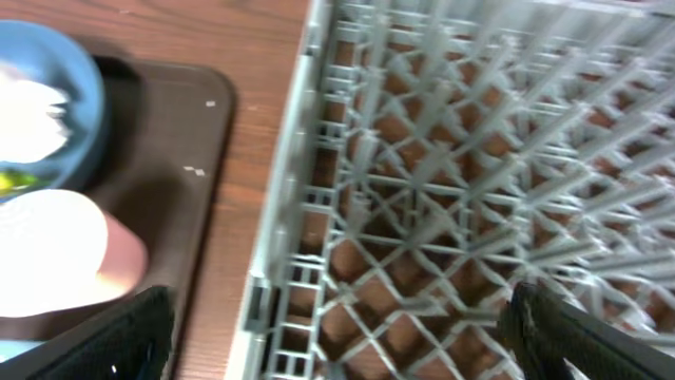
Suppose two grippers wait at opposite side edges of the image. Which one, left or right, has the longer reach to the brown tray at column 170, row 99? Right
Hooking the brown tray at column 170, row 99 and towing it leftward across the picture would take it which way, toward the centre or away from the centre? Away from the centre
